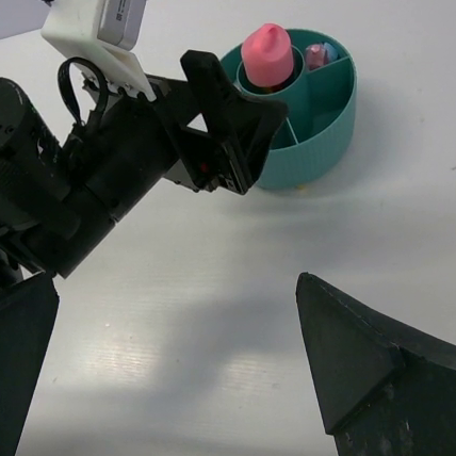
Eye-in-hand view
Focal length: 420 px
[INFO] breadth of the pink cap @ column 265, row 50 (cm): 4.0
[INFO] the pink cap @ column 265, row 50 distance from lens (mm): 339
